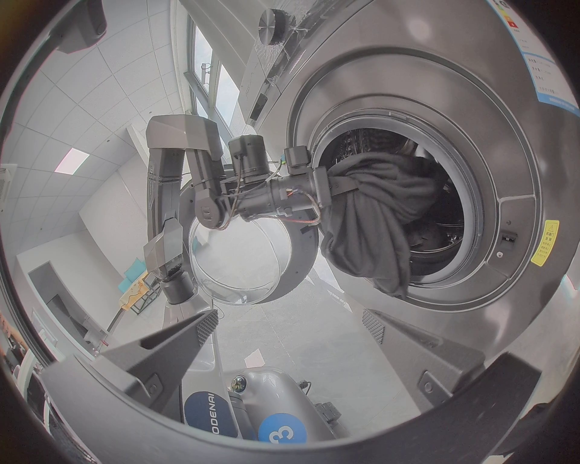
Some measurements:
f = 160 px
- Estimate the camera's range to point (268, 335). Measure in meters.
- Approximately 0.66 m.
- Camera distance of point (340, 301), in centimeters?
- Approximately 64 cm.
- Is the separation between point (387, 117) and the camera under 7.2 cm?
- No.
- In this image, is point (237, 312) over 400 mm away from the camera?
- Yes.
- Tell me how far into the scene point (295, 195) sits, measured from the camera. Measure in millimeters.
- Approximately 179 mm.
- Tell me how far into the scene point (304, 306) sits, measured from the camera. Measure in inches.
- Approximately 28 in.
